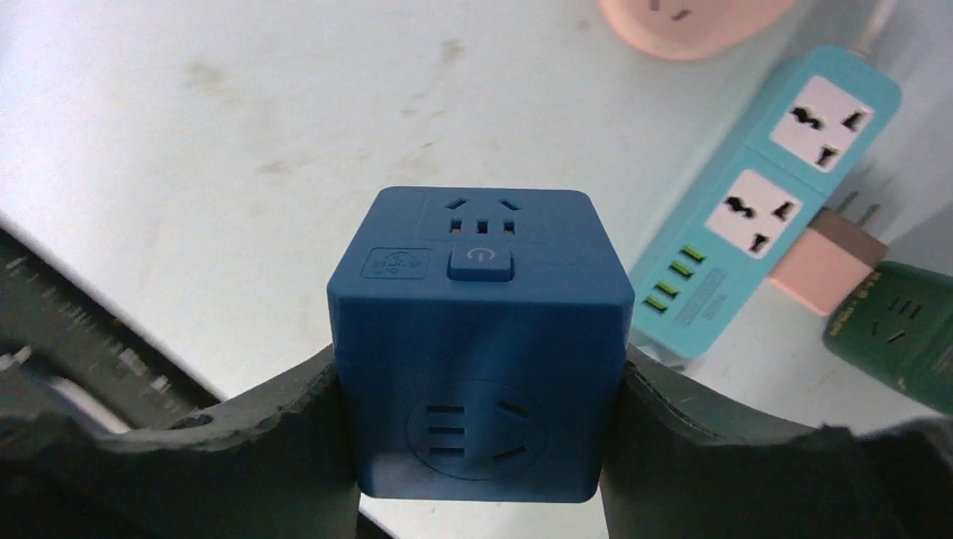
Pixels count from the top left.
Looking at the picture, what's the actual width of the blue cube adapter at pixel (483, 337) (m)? 0.056 meters
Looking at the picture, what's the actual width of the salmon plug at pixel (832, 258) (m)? 0.039 meters
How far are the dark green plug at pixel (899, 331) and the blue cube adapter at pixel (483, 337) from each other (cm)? 23.7 centimeters
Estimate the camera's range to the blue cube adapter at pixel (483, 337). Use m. 0.090 meters
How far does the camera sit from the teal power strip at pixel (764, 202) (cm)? 23.4 centimeters
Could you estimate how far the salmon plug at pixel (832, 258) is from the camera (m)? 0.239 meters
